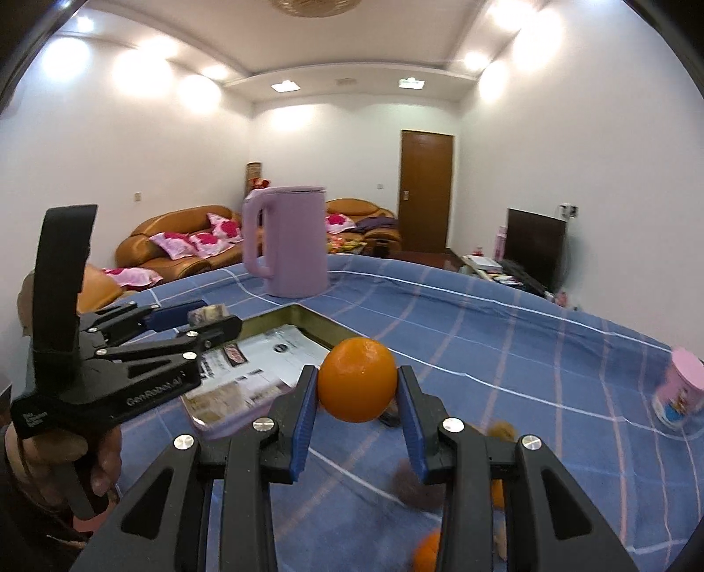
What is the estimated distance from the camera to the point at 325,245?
0.54 m

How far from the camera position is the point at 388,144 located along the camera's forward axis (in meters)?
3.81

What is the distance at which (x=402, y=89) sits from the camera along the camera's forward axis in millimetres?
3241

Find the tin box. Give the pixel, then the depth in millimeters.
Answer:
[281, 319], 373 millimeters

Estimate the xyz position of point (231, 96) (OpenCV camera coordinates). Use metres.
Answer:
(-1.973, -3.296, 3.035)

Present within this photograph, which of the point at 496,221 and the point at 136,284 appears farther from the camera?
the point at 496,221

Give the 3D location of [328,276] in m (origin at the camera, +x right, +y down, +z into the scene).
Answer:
(-0.061, -0.060, 0.606)

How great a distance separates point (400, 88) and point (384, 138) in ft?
3.08

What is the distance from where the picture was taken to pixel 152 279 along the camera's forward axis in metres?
1.31

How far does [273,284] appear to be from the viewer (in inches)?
20.15

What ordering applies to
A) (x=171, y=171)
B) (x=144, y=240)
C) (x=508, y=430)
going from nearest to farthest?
(x=508, y=430), (x=144, y=240), (x=171, y=171)

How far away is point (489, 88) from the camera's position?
211.8cm

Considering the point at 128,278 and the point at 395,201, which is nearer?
the point at 128,278

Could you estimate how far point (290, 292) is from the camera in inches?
20.31

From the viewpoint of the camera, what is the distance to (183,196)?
2.68 metres

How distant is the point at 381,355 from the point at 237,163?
4.72 metres

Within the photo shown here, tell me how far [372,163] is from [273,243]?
409.4 centimetres

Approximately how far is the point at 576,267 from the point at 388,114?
3.83 metres
